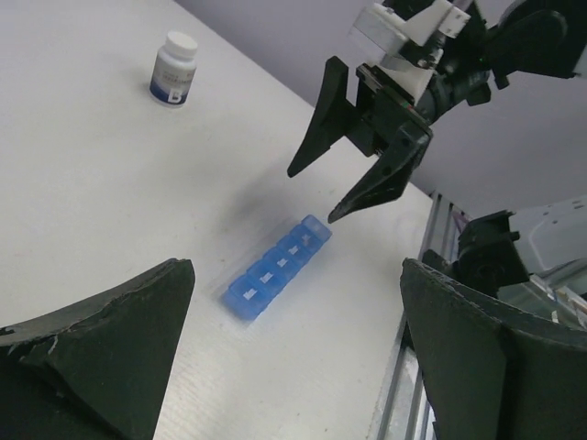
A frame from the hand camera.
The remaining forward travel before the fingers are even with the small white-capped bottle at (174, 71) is 35.9 centimeters.
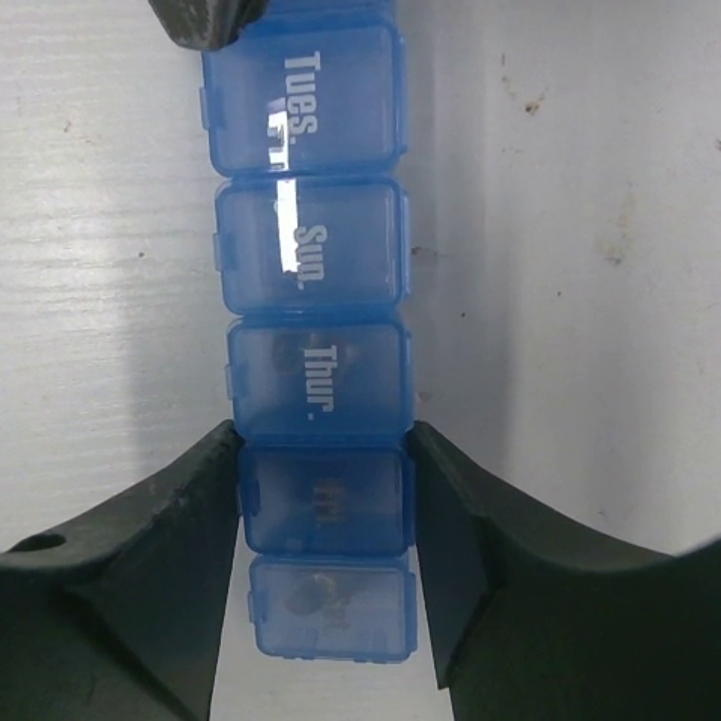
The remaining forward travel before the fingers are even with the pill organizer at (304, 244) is 1.3 centimeters.
